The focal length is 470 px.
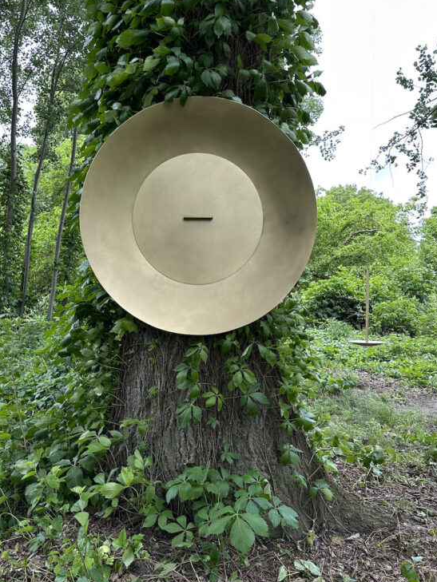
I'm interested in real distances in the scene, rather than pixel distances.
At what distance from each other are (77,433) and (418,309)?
968 centimetres

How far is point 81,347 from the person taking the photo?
2119 millimetres

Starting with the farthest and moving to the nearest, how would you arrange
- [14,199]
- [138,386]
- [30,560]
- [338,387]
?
[14,199] → [338,387] → [138,386] → [30,560]

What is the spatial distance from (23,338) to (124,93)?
4.02m

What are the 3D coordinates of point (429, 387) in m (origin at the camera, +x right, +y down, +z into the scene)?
(2.26, 1.04, 5.23)

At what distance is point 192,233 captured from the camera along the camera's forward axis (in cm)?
182

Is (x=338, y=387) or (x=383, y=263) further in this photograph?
(x=383, y=263)

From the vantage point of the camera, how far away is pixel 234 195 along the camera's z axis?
1.84 m

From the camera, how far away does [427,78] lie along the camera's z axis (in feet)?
21.2

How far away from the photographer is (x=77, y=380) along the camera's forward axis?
2.14 m

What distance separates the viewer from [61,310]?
7.72 ft

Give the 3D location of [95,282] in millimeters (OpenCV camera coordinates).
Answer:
(-563, -40, 2122)

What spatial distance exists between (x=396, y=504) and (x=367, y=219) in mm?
9369

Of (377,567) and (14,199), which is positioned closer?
(377,567)

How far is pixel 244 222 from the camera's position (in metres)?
1.85

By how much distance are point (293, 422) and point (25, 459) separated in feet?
3.94

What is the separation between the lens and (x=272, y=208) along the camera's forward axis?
187 cm

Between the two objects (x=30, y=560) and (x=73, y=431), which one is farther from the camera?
(x=73, y=431)

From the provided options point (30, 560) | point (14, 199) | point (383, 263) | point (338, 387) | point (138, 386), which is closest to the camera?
point (30, 560)

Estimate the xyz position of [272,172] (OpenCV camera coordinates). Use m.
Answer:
(0.21, -0.47, 1.86)

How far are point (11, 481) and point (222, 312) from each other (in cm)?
116

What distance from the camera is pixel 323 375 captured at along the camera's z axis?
16.2 feet

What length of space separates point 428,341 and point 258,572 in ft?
22.2
